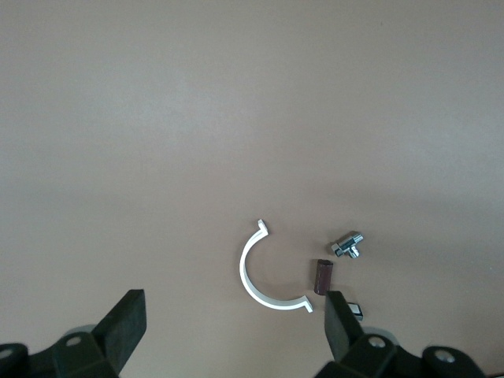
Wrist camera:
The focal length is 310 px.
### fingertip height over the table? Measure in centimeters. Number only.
41.7

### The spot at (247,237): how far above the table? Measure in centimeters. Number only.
0.0

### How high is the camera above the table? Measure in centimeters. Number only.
57.0

